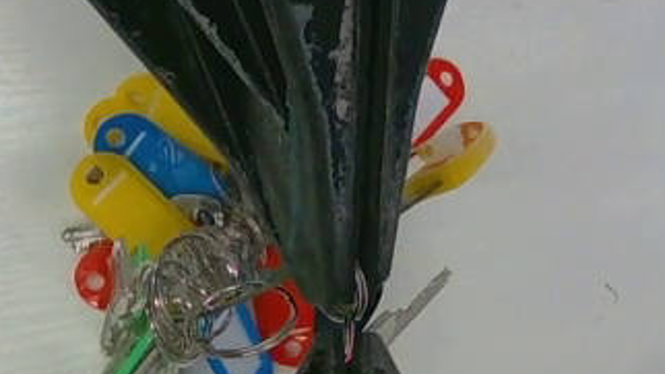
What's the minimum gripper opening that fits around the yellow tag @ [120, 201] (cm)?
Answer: 2.0 cm
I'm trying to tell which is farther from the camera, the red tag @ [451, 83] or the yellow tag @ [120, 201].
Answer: I'd go with the red tag.
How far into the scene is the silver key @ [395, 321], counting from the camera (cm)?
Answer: Its depth is about 30.2 cm.
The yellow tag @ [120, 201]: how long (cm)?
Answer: Around 3.7 cm long.
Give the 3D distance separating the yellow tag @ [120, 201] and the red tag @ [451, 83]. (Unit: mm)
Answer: Around 129 mm.
